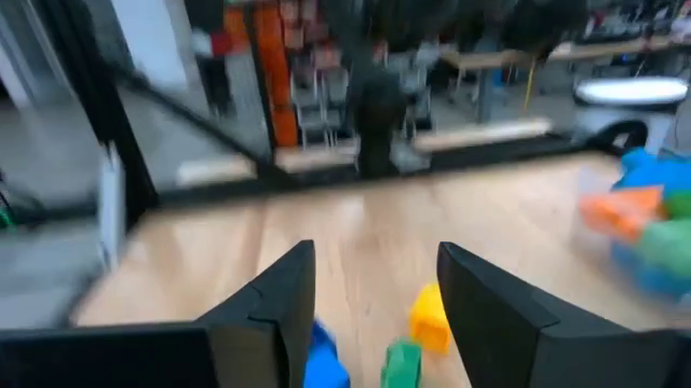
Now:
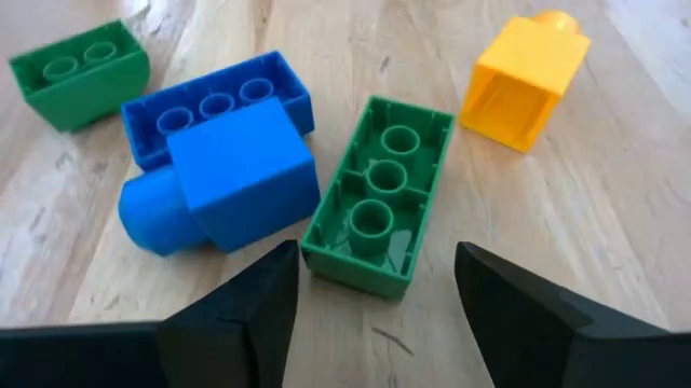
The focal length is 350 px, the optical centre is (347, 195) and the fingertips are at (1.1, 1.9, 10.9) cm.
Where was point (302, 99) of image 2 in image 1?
[332, 340]
